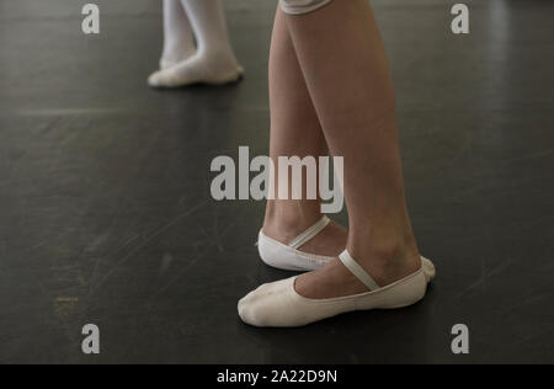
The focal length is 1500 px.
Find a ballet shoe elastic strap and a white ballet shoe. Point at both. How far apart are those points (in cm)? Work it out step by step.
Ballet shoe elastic strap: pixel (358, 271), depth ≈ 165.1 cm
White ballet shoe: pixel (317, 310), depth ≈ 165.3 cm
Gap across the image ≈ 6.3 cm
Depth gap = 165.3 - 165.1 = 0.2 cm
Total distance = √(gap across the image² + depth gap²) = √(6.3² + 0.2²) = 6.3 cm
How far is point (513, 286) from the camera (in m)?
1.714
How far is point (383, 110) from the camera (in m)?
1.577
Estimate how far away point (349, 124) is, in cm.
157.4
